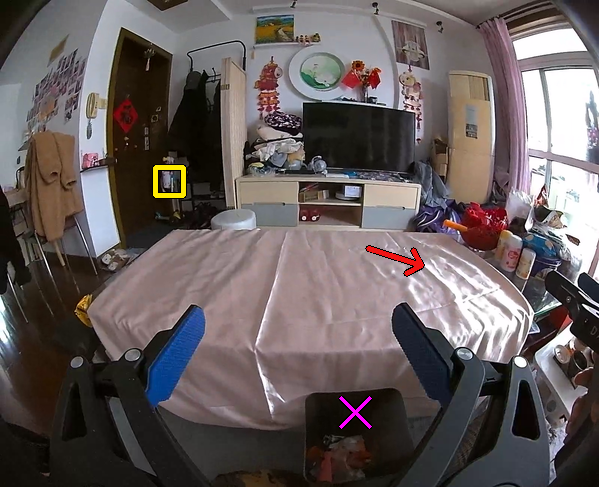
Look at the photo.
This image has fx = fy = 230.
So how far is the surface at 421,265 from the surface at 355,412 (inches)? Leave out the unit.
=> 15
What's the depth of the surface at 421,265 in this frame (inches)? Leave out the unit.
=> 21
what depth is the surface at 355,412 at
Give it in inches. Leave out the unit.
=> 13
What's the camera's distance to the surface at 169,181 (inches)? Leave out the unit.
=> 78
